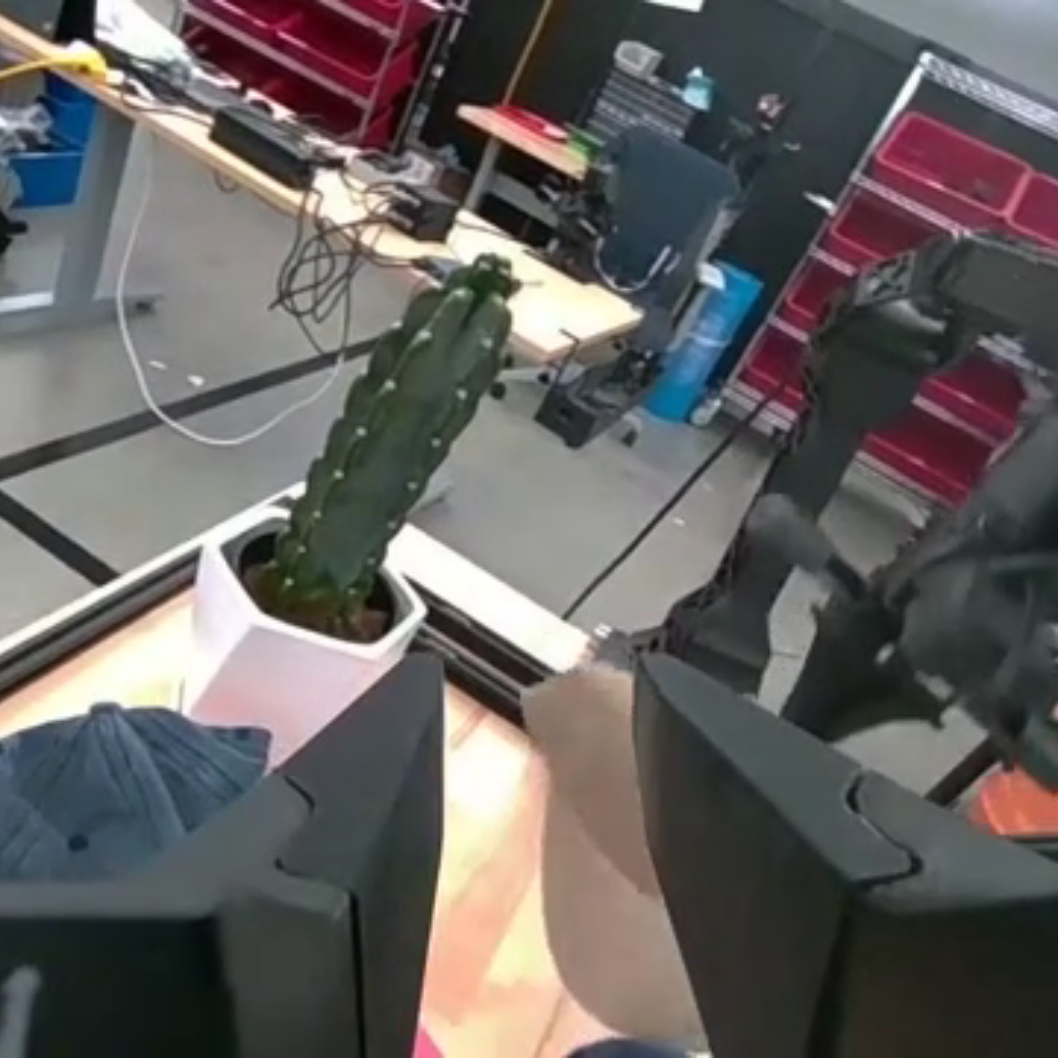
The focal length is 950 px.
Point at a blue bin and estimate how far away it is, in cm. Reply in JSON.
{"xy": [700, 354], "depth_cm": 473.2}
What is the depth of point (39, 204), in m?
3.722
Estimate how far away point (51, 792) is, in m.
0.465
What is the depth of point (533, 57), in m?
5.511
